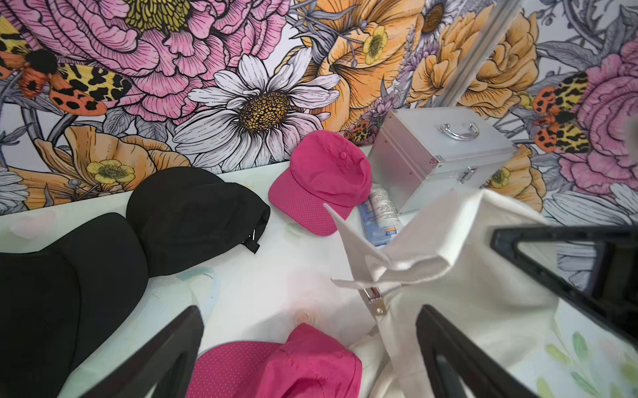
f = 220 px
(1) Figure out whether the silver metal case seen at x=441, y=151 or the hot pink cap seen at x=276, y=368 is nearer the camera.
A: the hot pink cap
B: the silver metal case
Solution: A
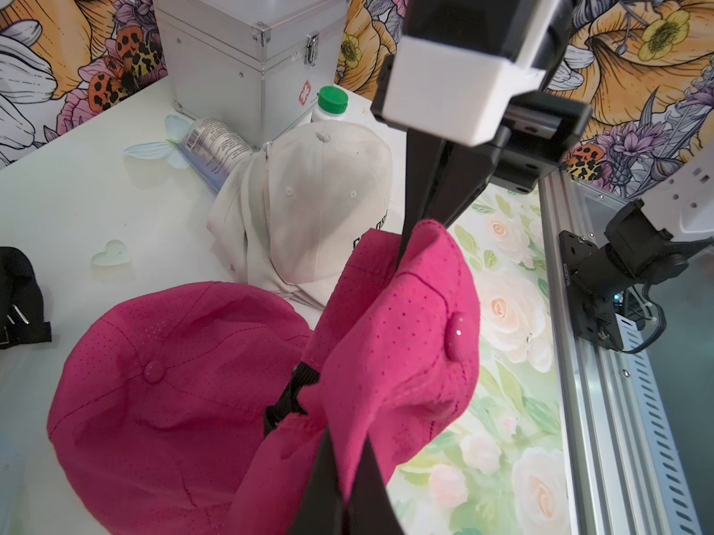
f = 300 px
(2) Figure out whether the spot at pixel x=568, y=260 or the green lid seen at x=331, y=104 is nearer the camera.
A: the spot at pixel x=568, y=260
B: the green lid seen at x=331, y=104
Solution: B
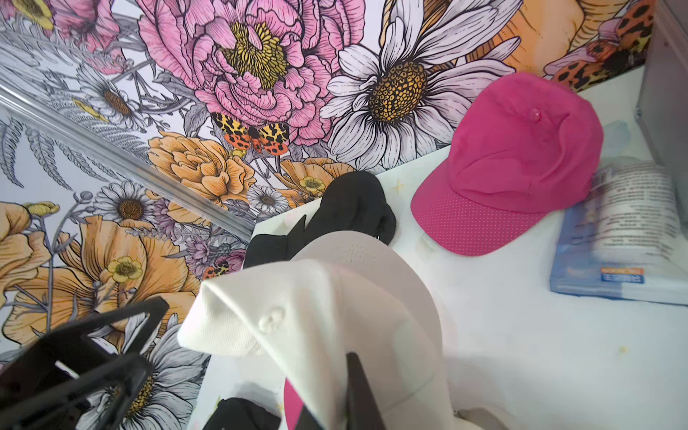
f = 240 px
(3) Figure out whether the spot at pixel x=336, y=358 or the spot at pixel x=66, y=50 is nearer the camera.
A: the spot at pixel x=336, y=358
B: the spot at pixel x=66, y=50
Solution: A
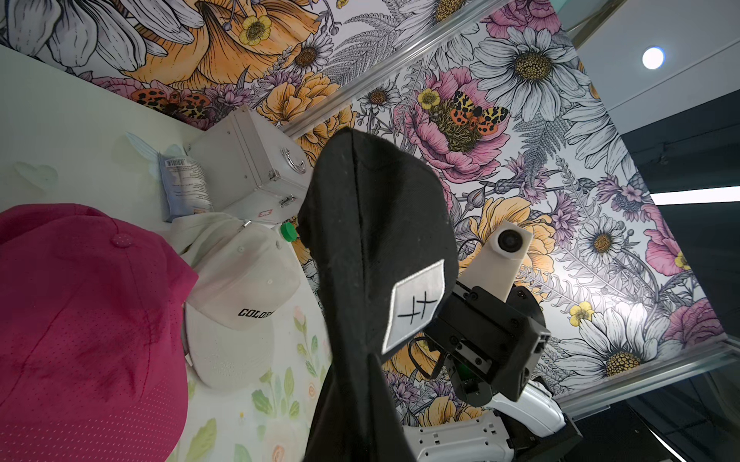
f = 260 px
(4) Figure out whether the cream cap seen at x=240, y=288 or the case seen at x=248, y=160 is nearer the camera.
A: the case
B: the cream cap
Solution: B
